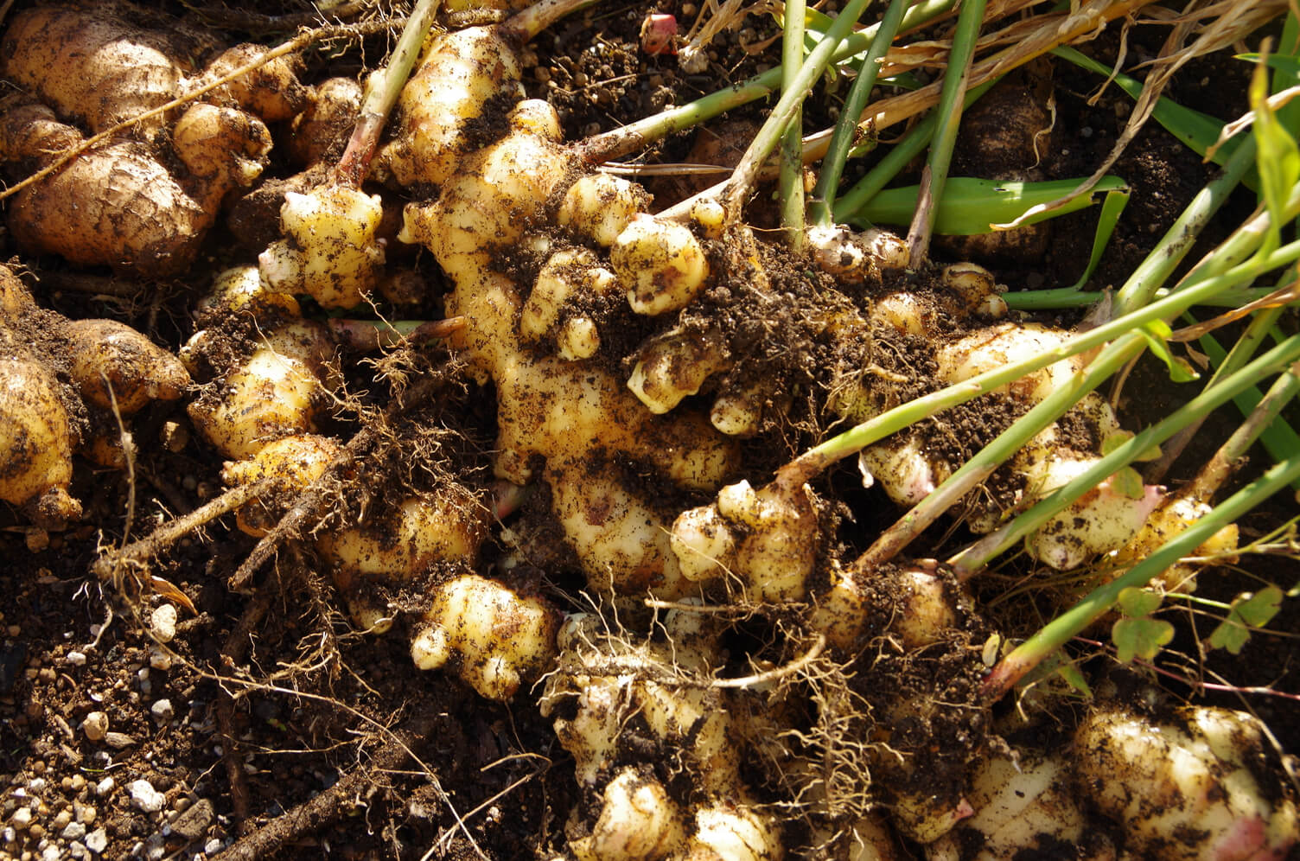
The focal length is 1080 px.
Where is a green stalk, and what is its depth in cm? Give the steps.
Location: (997, 454)
Edges: (857, 566), (1140, 337)
Span in the image = sqrt((1140 - 857)**2 + (566 - 337)**2) = 364 px
Real span ~ 10.2 cm
Distance = focal length * real span / span in the image = 1080 * 10.2 / 364 = 30.3 cm
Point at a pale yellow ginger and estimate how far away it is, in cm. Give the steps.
Location: (559, 386)
Edges: (466, 156), (668, 597)
Span in the image = sqrt((668 - 466)**2 + (597 - 156)**2) = 485 px
Real span ~ 15.5 cm
Distance = focal length * real span / span in the image = 1080 * 15.5 / 485 = 34.5 cm
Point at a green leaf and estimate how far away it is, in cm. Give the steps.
Location: (979, 203)
Edges: (836, 216), (1127, 190)
Span in the image = sqrt((1127 - 836)**2 + (216 - 190)**2) = 292 px
Real span ~ 9.9 cm
Distance = focal length * real span / span in the image = 1080 * 9.9 / 292 = 36.6 cm
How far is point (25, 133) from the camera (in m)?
0.356
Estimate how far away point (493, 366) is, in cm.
35.4
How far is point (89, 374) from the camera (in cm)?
34.0
